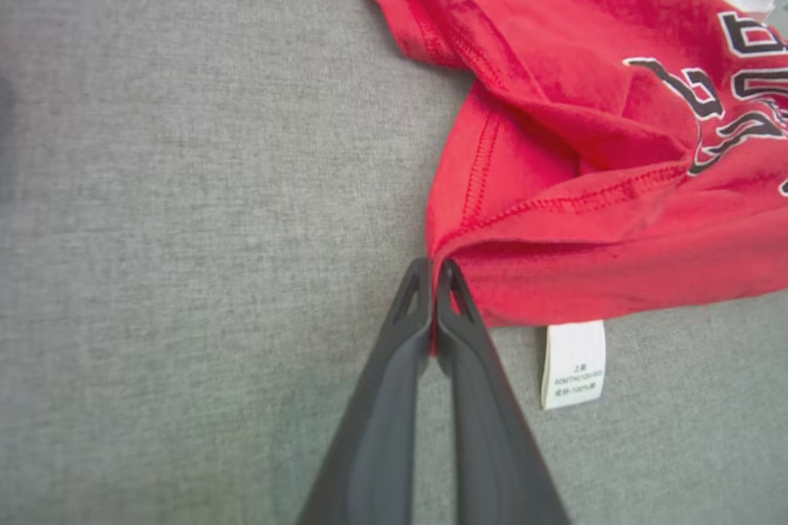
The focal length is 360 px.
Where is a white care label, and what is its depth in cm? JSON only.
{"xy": [574, 363], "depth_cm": 13.1}
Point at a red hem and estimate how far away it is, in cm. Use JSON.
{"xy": [540, 218], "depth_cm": 12.2}
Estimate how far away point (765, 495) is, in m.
0.161
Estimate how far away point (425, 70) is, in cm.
15.6
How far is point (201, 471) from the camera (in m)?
0.094
